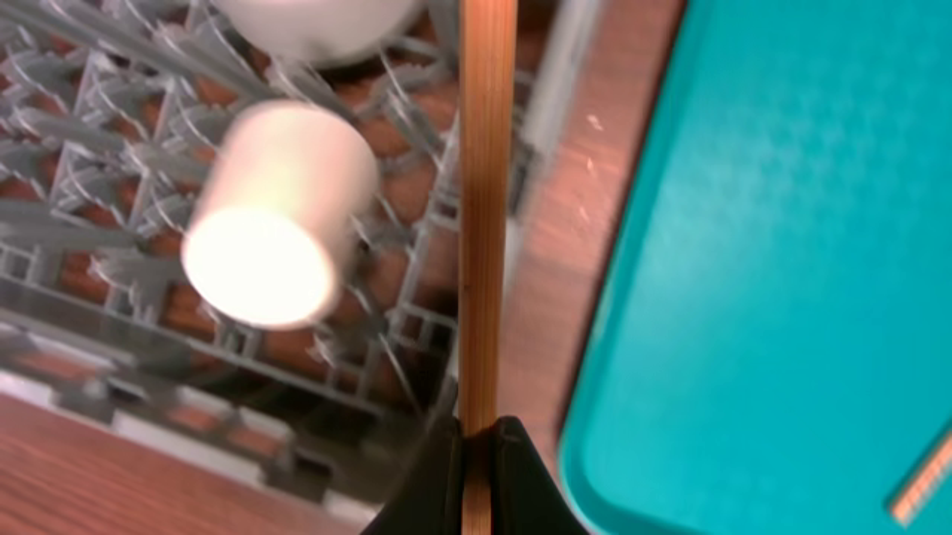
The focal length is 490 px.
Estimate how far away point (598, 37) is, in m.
0.282
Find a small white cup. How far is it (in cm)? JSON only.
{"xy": [269, 250], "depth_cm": 17.7}
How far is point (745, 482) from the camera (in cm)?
28.2
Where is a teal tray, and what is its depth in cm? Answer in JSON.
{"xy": [762, 409], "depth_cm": 28.0}
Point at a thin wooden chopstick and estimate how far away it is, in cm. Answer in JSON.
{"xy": [484, 31], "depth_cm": 6.5}
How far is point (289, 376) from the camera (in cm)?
28.9
